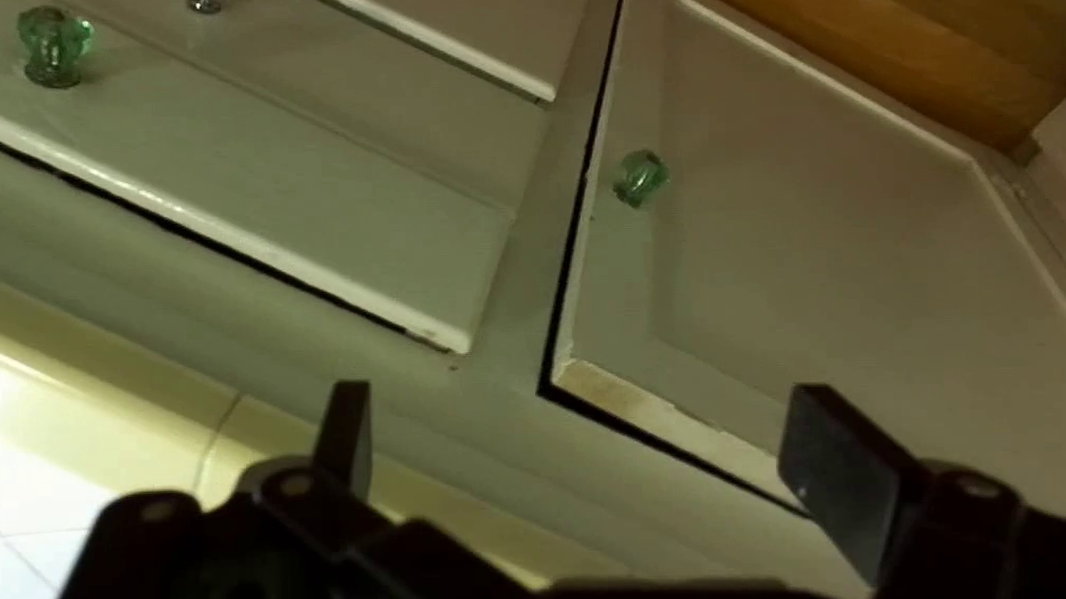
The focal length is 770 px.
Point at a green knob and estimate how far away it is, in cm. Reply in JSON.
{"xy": [642, 178], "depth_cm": 47.1}
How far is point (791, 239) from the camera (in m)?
0.56
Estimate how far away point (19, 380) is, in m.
0.26
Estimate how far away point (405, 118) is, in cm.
46.0
